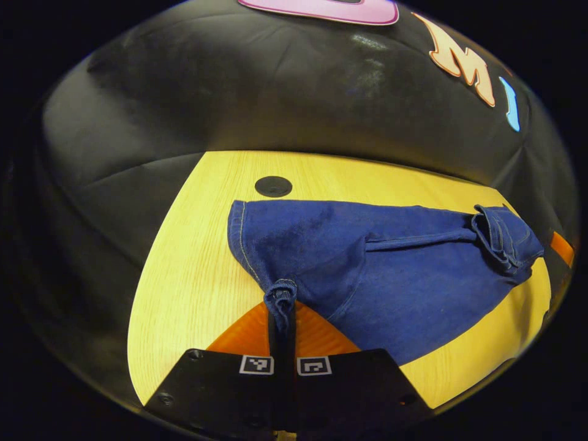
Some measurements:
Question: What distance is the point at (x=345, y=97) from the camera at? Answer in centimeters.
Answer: 26.0 cm

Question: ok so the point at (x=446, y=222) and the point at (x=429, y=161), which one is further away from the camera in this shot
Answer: the point at (x=429, y=161)

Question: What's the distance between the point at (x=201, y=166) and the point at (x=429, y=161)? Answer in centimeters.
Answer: 50.9 cm

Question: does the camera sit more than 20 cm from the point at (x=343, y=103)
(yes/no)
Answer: yes

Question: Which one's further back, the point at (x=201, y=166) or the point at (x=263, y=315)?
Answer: the point at (x=201, y=166)

